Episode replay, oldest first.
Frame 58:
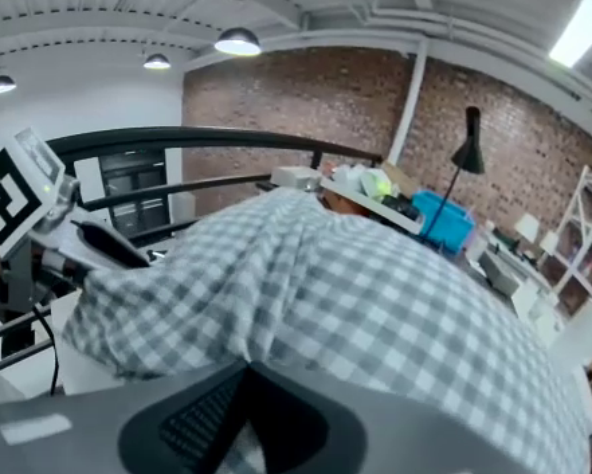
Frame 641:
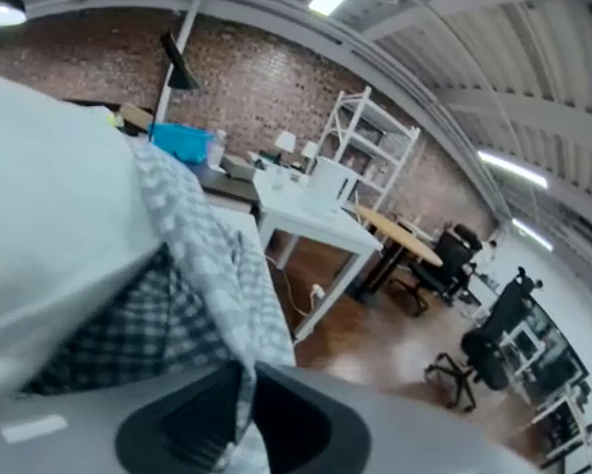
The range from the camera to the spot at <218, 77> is 7ft.
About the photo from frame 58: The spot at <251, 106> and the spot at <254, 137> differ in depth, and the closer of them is the spot at <254, 137>.
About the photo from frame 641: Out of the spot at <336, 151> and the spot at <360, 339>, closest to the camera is the spot at <360, 339>.
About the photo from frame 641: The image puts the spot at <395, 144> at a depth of 10ft.
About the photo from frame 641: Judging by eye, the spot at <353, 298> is 6ft from the camera.
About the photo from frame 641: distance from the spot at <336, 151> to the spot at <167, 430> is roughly 11ft
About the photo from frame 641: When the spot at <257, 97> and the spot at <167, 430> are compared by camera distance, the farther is the spot at <257, 97>.
